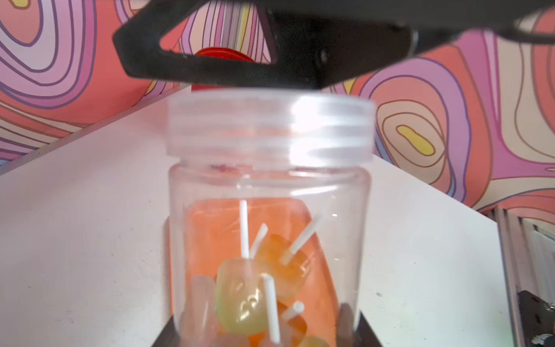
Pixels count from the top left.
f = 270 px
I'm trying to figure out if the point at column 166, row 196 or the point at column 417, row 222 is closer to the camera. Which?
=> The point at column 166, row 196 and the point at column 417, row 222 differ in depth, and the closer of them is the point at column 166, row 196.
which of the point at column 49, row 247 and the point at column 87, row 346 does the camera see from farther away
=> Comparing how far the point at column 49, row 247 and the point at column 87, row 346 are from the camera, the farther is the point at column 49, row 247.
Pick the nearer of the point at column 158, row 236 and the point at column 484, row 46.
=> Looking at the point at column 158, row 236 and the point at column 484, row 46, what sits nearer the lens is the point at column 158, row 236.
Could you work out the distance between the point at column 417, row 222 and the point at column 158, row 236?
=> distance from the point at column 417, row 222 to the point at column 158, row 236 is roughly 0.452 m
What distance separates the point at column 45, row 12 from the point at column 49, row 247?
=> The estimated distance from the point at column 49, row 247 to the point at column 45, row 12 is 0.298 m.
